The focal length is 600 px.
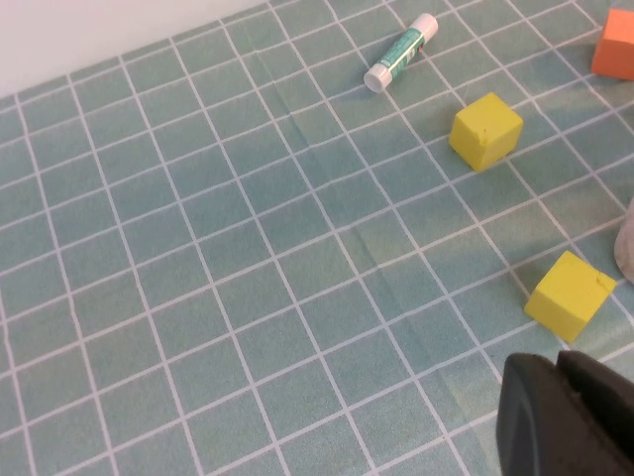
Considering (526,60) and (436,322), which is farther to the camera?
(526,60)

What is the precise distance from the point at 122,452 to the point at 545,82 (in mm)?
426

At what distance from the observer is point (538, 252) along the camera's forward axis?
0.425 metres

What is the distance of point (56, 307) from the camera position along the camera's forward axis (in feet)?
1.430

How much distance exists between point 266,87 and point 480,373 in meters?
0.299

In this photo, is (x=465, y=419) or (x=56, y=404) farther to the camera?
(x=56, y=404)

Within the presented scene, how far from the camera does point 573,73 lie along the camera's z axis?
1.659 ft

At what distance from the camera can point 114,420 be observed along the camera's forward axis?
1.284 feet

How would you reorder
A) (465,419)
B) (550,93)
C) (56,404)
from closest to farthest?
(465,419) < (56,404) < (550,93)

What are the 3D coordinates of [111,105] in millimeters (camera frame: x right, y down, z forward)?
(-181, -121, 530)

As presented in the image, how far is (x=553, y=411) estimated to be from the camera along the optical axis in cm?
9.1

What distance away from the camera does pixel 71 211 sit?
0.477m

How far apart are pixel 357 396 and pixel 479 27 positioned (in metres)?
0.351

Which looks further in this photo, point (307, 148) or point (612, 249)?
point (307, 148)

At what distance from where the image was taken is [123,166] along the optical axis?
496mm

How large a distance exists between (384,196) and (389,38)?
0.564ft

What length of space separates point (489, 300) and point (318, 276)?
11.9 cm

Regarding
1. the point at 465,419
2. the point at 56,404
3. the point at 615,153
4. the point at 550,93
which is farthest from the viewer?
the point at 550,93

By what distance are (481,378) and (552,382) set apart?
0.983ft

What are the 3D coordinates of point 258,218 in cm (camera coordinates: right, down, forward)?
(-4.6, -2.0, 45.9)

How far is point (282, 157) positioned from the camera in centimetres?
48.6

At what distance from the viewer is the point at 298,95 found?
0.518m

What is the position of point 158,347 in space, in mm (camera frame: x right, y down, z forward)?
(-109, 71, 414)
